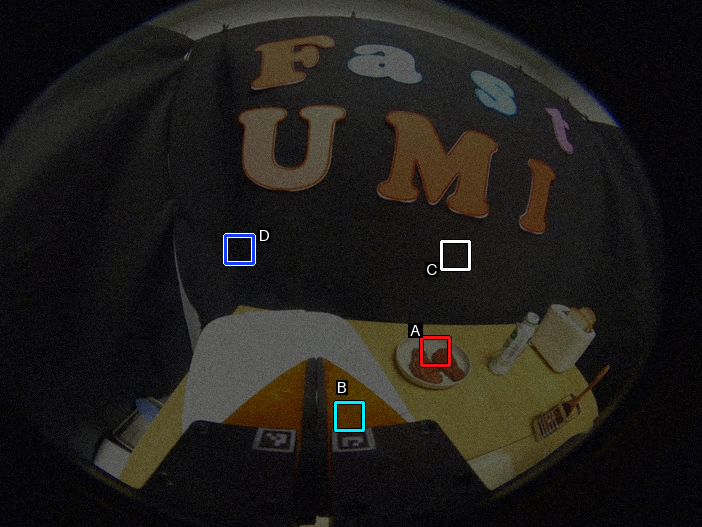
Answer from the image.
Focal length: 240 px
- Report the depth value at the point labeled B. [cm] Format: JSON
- {"answer_cm": 8.3}
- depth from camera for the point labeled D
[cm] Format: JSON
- {"answer_cm": 71.4}
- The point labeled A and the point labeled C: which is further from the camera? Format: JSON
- {"answer": "point labeled C"}
